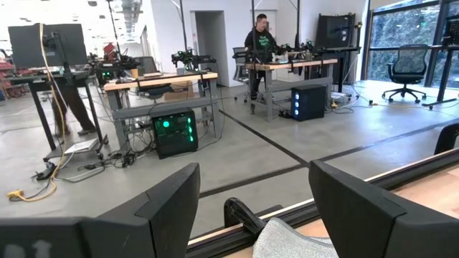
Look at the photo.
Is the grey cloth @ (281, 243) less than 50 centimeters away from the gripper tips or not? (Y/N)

Y

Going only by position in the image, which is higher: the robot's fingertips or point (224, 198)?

the robot's fingertips

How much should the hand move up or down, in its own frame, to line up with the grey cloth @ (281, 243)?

17.0 centimeters down

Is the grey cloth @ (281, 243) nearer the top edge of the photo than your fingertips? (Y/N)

N

